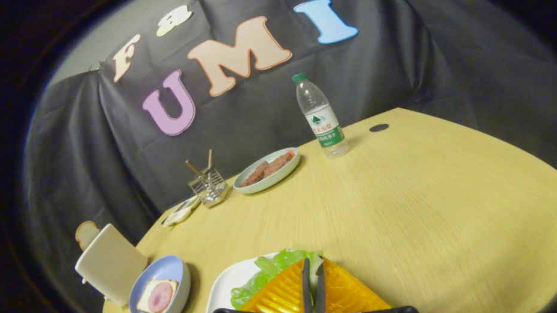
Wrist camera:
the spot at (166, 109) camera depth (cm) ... 86.8
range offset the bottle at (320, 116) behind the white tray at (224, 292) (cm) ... 22.5
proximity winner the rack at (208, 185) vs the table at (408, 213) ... table
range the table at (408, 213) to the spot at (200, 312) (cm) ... 33.3
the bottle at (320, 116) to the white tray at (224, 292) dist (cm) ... 41.1
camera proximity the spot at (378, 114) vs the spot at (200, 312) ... spot at (200, 312)
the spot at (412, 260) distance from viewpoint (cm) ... 12.7
